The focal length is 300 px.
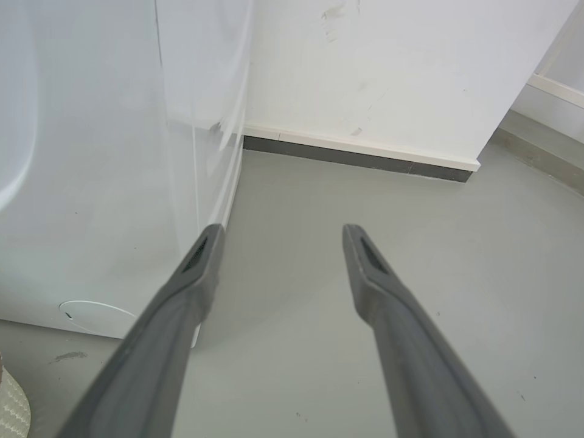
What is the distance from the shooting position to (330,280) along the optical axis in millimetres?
597

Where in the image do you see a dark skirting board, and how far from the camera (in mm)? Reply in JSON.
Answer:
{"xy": [353, 157], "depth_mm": 881}

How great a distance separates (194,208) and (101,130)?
0.122 metres

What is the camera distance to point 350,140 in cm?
84.7

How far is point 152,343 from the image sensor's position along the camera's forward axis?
0.215ft

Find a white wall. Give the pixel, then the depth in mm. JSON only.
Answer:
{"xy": [377, 61], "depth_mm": 705}

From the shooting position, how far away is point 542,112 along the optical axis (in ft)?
4.052

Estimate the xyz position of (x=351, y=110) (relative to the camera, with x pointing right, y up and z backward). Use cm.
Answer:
(15.6, 28.5, -78.9)

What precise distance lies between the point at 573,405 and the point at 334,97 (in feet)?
2.543

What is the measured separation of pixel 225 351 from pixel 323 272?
0.791 feet

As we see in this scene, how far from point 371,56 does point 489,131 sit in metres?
0.394

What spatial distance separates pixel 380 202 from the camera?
0.798 meters

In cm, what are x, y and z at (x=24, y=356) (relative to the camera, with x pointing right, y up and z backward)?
(-38.3, -19.7, -40.0)

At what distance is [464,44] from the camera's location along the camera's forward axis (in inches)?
26.71

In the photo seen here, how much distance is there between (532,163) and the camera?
112.0 centimetres

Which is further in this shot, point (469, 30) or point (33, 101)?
point (469, 30)

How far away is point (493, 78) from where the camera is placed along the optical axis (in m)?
0.729

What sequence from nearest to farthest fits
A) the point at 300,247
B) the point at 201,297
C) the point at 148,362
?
the point at 148,362 < the point at 201,297 < the point at 300,247

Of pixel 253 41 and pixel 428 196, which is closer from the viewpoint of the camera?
pixel 253 41
